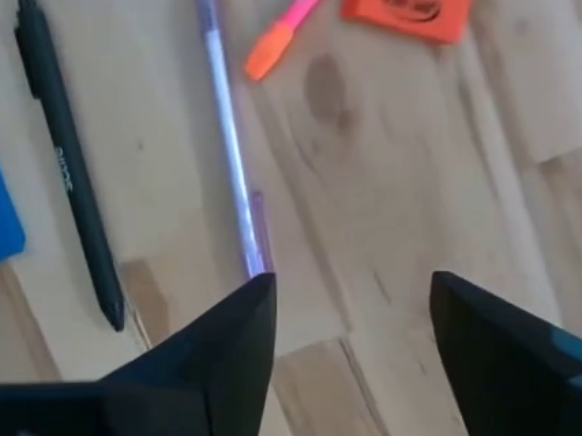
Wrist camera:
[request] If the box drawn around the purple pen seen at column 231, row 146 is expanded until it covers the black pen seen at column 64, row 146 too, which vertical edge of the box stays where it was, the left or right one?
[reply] right
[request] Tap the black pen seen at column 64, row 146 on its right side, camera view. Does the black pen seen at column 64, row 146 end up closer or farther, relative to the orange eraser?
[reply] farther
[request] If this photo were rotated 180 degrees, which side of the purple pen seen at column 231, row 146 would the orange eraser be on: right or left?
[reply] left
